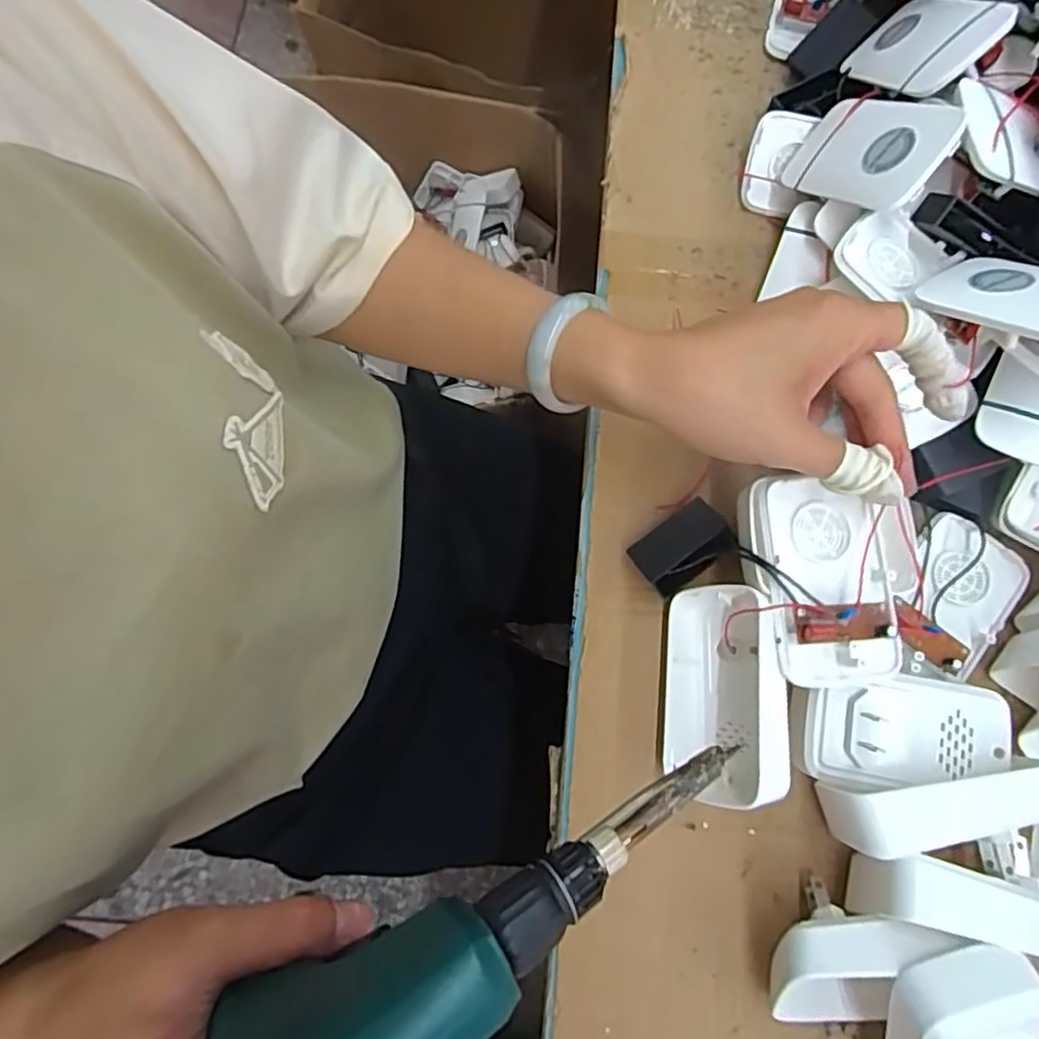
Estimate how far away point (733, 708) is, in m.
0.295
